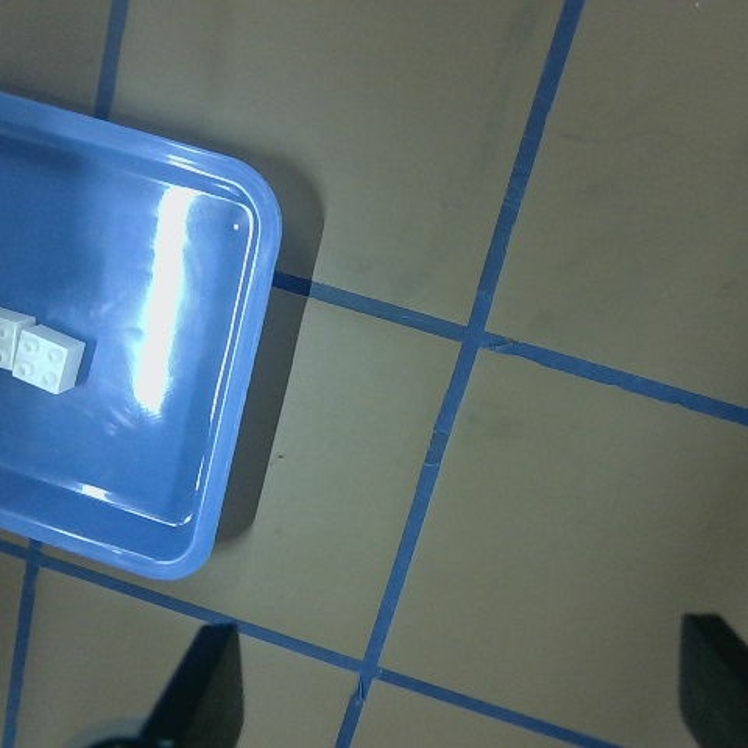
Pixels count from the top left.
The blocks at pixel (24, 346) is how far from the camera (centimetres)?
44 cm
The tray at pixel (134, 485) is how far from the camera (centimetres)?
47 cm
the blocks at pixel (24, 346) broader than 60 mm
No
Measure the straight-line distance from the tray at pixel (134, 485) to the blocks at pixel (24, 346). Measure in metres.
0.11 m
